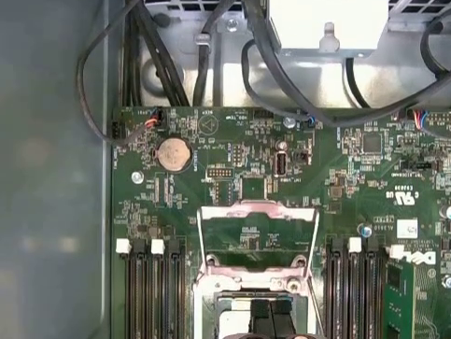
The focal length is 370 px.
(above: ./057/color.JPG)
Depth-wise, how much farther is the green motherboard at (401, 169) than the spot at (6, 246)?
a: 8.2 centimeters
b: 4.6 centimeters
a

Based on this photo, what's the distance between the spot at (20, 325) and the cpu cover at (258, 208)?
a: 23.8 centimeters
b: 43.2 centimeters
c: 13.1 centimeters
c

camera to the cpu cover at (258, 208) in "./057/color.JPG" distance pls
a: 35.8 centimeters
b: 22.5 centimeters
b

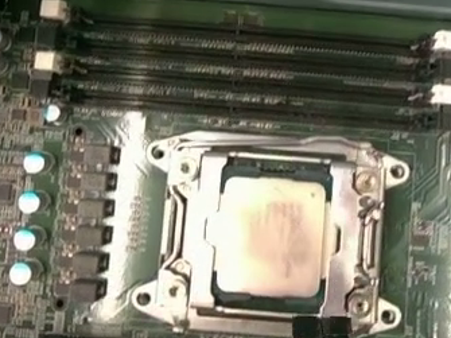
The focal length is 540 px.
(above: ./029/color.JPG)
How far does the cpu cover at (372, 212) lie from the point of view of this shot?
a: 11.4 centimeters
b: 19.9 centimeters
b

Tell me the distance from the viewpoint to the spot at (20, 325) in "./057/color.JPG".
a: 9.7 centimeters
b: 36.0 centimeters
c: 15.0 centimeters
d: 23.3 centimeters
c

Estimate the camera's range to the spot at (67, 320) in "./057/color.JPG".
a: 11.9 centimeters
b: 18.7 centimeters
b

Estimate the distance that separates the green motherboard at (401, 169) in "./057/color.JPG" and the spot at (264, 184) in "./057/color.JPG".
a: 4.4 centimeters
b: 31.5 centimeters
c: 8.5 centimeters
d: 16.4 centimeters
c

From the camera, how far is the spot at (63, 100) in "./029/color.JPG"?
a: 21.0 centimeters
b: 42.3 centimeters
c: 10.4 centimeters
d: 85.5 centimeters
a

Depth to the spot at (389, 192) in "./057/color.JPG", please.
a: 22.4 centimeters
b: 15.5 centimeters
a

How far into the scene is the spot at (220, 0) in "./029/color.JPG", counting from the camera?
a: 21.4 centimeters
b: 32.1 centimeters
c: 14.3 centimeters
a

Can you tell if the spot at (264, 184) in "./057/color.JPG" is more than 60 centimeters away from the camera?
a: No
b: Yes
a

